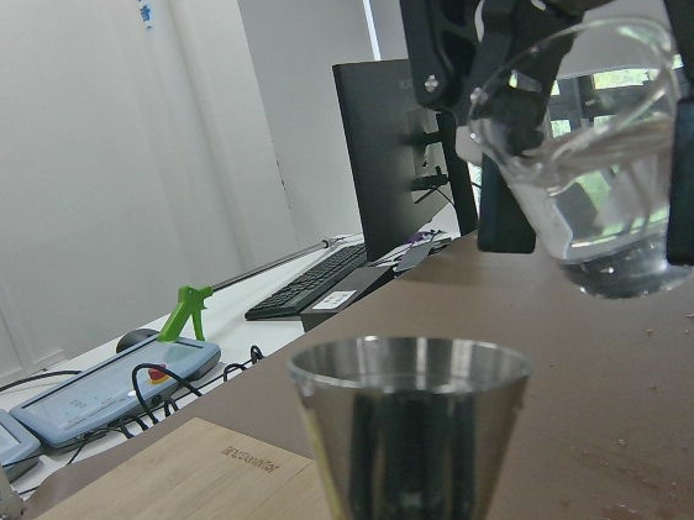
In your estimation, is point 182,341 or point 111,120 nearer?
point 182,341

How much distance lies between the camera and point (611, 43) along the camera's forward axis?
0.141m

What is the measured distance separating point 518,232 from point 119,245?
8.847 ft

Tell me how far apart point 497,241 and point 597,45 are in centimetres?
5.9

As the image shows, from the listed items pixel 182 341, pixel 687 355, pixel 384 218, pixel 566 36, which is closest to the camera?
pixel 566 36

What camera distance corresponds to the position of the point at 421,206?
1.117m

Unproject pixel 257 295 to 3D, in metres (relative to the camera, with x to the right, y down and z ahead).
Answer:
(-0.214, 0.086, 1.377)

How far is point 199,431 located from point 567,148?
498mm

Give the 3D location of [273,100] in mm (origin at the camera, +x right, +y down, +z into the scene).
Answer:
(-305, -663, 2385)

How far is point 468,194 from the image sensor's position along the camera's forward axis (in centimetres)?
110.8

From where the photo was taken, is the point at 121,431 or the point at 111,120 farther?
the point at 111,120

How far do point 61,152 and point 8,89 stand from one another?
30.5 cm

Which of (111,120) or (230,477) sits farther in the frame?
(111,120)

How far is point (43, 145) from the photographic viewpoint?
2.385m

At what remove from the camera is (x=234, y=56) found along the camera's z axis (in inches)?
91.89

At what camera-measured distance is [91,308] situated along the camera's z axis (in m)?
2.547

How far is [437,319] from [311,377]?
59.6cm

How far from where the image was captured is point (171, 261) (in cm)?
283.2

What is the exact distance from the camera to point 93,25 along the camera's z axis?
8.316 ft

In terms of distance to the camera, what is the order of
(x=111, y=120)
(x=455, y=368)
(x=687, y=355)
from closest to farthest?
(x=455, y=368) < (x=687, y=355) < (x=111, y=120)

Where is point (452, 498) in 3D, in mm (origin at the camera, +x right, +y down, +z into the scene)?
(31, 70, 169)

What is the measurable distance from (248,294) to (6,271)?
1.406 m

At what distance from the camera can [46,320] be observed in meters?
2.396
